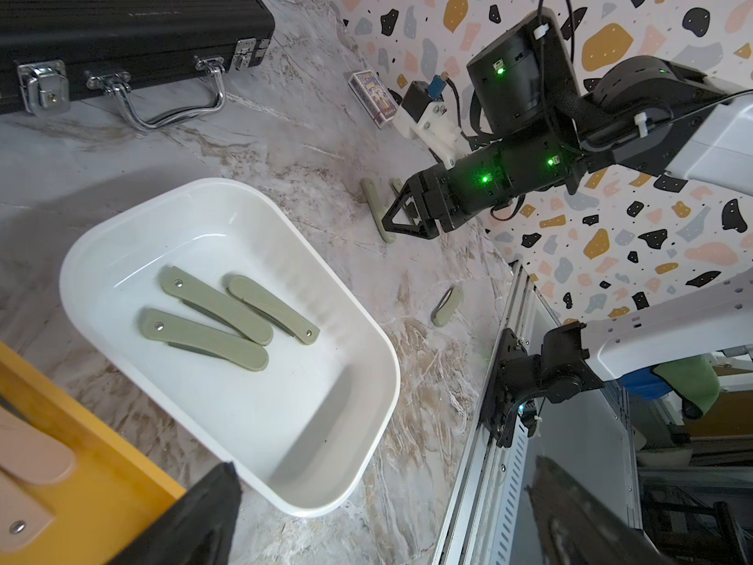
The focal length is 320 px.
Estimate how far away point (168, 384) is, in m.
0.240
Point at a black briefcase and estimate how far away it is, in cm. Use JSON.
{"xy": [29, 56], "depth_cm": 21.2}
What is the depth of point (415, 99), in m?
0.335
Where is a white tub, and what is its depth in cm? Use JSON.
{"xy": [294, 420], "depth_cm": 29.3}
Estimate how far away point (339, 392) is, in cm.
33.0
